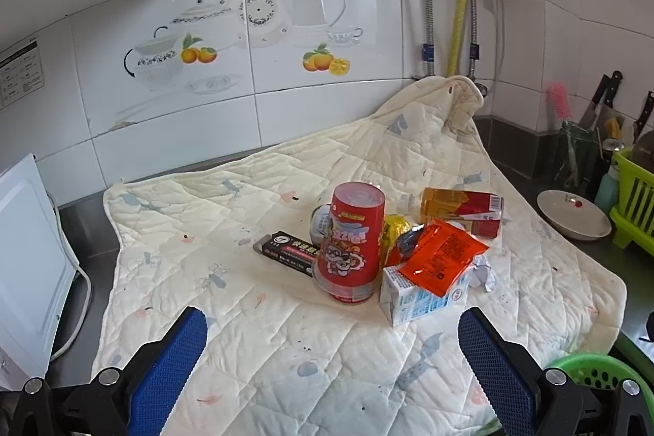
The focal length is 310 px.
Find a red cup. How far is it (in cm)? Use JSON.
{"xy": [345, 266], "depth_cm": 34.9}
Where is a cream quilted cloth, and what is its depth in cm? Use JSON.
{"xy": [305, 403], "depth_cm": 27.9}
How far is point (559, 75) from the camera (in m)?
0.605
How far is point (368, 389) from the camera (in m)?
0.290
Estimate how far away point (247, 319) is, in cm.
37.7
